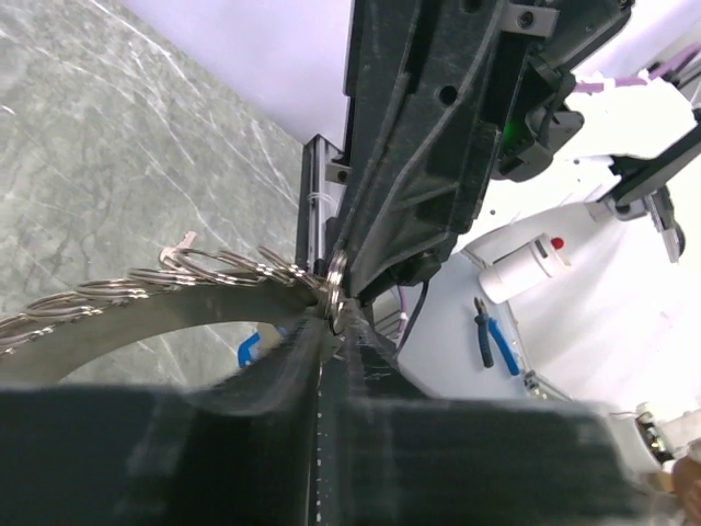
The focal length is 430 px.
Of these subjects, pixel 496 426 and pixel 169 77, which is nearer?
pixel 496 426

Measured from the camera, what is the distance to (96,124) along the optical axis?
37.8cm

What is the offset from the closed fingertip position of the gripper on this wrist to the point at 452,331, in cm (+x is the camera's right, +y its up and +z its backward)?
(17.1, -8.6, -53.1)

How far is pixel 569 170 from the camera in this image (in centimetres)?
44.0

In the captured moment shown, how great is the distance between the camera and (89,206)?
0.33 metres

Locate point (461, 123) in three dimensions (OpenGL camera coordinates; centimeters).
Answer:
(4.6, 5.8, -17.4)

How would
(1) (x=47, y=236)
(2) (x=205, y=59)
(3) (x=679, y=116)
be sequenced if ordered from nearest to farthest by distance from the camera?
(1) (x=47, y=236), (3) (x=679, y=116), (2) (x=205, y=59)

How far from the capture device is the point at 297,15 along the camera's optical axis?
1.843ft

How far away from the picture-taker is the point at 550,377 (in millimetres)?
1540

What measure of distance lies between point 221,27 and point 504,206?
0.44m

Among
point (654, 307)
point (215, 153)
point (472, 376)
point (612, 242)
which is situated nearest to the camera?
point (215, 153)

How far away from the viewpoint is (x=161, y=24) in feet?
1.84

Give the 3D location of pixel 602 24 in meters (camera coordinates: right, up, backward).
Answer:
(0.128, 0.121, -0.213)

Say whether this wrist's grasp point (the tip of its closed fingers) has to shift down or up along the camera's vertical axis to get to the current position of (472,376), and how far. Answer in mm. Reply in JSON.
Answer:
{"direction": "down", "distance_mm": 150}

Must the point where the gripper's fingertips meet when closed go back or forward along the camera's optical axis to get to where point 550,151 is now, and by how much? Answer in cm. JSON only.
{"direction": "forward", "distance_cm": 14.4}

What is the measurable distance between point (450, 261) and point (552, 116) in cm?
57.2

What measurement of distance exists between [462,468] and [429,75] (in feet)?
0.49

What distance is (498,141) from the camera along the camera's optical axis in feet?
0.60

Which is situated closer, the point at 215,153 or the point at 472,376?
the point at 215,153

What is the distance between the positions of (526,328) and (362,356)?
1334 millimetres

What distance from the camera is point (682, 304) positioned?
48.63 inches

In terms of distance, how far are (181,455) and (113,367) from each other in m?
0.29

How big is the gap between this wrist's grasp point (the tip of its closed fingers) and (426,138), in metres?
0.07

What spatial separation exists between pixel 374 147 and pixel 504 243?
93.4 cm

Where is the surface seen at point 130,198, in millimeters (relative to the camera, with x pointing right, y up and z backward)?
(-186, 57, -363)

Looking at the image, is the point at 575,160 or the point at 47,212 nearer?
the point at 47,212

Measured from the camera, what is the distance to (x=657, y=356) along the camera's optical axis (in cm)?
144.2
